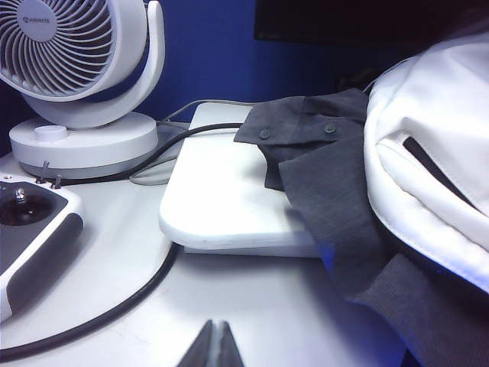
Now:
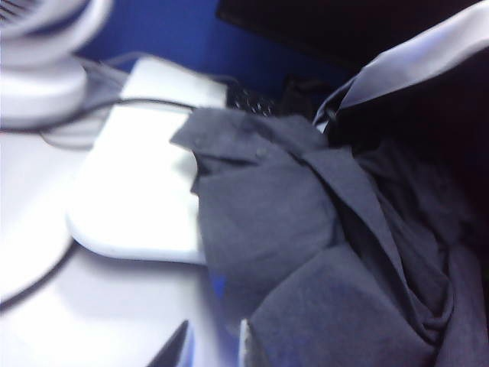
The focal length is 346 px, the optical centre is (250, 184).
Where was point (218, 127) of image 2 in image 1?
[279, 116]
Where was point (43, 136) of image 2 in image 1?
[131, 179]
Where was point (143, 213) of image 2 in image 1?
[228, 209]
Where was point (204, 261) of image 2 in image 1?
[298, 242]
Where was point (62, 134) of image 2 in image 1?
[146, 174]
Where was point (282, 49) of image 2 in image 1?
[323, 55]
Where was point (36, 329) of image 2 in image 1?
[152, 329]
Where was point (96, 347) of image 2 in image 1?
hidden
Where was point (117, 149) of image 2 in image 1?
[193, 167]
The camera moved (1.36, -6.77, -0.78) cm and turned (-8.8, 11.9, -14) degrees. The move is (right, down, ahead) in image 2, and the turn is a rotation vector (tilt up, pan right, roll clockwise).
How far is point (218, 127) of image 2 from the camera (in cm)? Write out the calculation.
Same point in image 1: (279, 116)
Lens distortion: small
Without the rotation = (279, 116) rotated by (8.8, -11.9, 14) degrees = (230, 60)
Shift in y = 60 - 127 = -67 px
Pixels from centre = 60 - 184 = -124 px
Depth = (focal length * move down - pixels from centre * move ahead) / shift = (346 * (-6.77) - (-124) * (-0.78)) / (-67) = (-2342.42 - 96.72) / (-67) = -2439.14 / (-67) = 36.4 cm
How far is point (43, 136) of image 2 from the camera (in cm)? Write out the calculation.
Same point in image 1: (131, 179)
Lens distortion: small
Without the rotation = (131, 179) rotated by (8.8, -11.9, 14) degrees = (52, 80)
Shift in y = 80 - 136 = -56 px
Pixels from centre = 80 - 184 = -104 px
Depth = (focal length * move down - pixels from centre * move ahead) / shift = (346 * (-6.77) - (-104) * (-0.78)) / (-56) = (-2342.42 - 81.12) / (-56) = -2423.54 / (-56) = 43.3 cm
